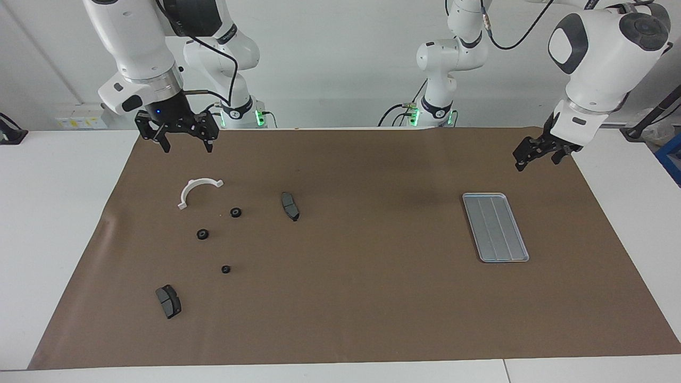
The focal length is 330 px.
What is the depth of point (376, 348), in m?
0.799
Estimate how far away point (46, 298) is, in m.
0.851
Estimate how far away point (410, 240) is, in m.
0.972
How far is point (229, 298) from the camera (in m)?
0.862
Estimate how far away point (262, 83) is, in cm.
180.3
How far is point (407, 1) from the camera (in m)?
1.487
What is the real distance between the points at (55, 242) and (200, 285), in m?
0.464
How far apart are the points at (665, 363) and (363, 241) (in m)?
0.796
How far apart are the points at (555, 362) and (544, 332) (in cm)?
6.8
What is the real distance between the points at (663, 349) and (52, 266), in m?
1.615
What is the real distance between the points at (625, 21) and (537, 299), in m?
0.680
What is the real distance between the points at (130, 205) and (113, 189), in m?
0.099
